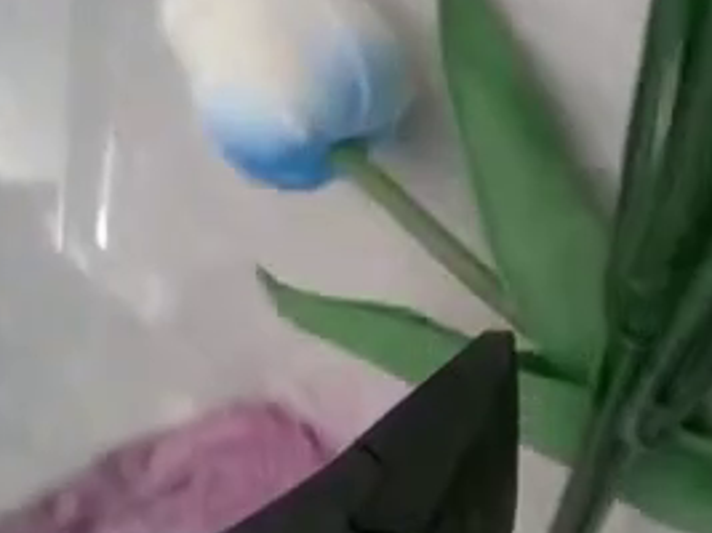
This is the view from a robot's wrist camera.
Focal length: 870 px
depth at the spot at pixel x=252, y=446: 212 millimetres
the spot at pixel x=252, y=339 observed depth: 207 millimetres
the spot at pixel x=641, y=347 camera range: 122 millimetres
